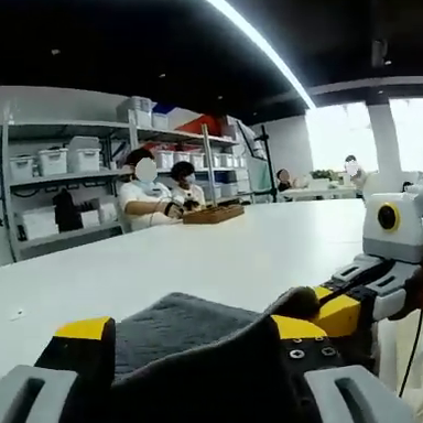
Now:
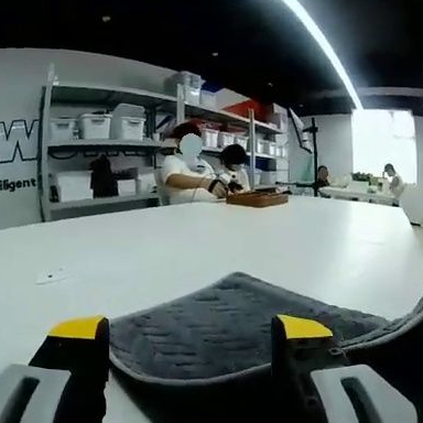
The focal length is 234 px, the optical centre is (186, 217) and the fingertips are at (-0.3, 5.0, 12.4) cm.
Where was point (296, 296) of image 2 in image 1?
[226, 308]
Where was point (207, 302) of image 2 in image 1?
[145, 321]
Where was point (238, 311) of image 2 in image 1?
[169, 328]
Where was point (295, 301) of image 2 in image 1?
[224, 313]
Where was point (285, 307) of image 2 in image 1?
[213, 320]
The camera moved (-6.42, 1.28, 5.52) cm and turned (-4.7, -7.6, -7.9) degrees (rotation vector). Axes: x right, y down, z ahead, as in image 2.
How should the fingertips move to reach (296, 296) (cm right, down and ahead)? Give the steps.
In image 1: (226, 308)
Lens distortion: too large to triangulate
Estimated depth ≈ 27.9 cm
Right of the camera ≈ 14.9 cm
Down from the camera ≈ 10.8 cm
Offset = (right, down, depth) - fingertips = (14.9, 10.8, 27.9) - (-0.3, 5.0, 12.4) = (15.2, 5.8, 15.5) cm
Between the fingers? no
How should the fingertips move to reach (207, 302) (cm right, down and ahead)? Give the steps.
In image 1: (145, 321)
Lens distortion: too large to triangulate
Estimated depth ≈ 28.4 cm
Right of the camera ≈ 2.7 cm
Down from the camera ≈ 10.9 cm
Offset = (right, down, depth) - fingertips = (2.7, 10.9, 28.4) - (-0.3, 5.0, 12.4) = (3.0, 5.9, 16.0) cm
Between the fingers? no
